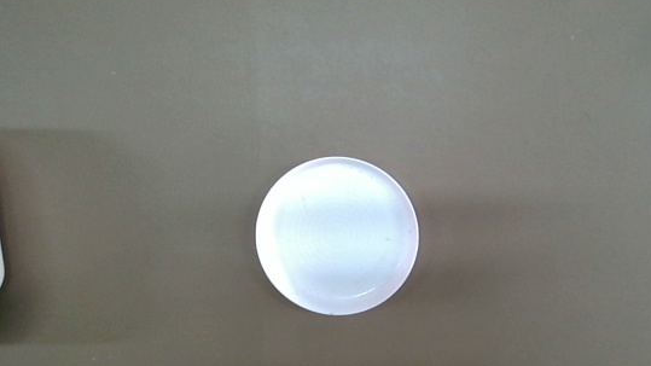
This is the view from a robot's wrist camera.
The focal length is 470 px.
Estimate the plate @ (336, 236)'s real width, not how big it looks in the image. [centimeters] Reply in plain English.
The width across the plate @ (336, 236) works out to 18.5 centimeters.
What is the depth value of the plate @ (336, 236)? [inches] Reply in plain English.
The distance between the lens and the plate @ (336, 236) is 21.5 inches.
